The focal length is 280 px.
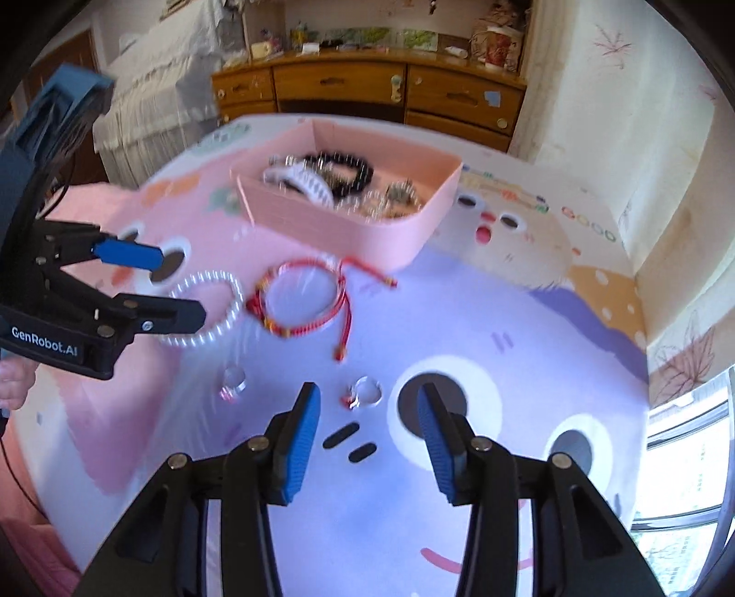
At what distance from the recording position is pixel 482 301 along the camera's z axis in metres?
0.184

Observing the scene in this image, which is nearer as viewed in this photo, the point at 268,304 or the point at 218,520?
the point at 218,520

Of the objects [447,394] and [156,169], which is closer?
[447,394]

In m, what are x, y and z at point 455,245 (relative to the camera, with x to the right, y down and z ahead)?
(0.068, -0.056, 0.211)

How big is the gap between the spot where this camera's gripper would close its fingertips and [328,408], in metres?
0.032

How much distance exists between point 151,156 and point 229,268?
1.629 meters

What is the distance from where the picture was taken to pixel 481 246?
0.211 meters

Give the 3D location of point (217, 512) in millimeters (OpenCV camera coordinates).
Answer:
(-84, 110, 112)

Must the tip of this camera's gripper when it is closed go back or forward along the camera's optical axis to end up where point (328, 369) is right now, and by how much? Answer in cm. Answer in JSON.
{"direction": "forward", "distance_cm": 3.0}

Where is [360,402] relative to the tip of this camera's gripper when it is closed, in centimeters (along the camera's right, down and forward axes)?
(-0.5, 1.1, 2.0)

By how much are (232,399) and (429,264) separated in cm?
16.1

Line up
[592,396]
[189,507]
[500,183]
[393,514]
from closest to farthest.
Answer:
[189,507], [393,514], [592,396], [500,183]

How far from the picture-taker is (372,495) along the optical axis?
4.83 inches

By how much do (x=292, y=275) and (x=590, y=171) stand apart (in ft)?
1.373

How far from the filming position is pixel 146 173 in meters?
1.118

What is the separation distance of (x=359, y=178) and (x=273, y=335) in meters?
0.166

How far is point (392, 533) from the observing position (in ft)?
0.366

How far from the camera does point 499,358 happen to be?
0.161 m

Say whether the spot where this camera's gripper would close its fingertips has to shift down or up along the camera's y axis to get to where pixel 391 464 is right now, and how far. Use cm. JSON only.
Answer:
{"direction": "down", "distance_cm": 4.0}

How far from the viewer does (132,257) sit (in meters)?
0.148

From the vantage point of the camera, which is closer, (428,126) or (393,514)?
(393,514)

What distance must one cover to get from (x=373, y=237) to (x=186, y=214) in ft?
0.735

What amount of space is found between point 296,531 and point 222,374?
103 millimetres

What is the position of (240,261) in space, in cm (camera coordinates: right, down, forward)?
(-10.2, -4.4, 20.4)

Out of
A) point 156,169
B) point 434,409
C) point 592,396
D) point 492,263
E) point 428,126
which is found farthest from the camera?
point 156,169

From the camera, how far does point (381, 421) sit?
144mm

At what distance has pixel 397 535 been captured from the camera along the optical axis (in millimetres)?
111
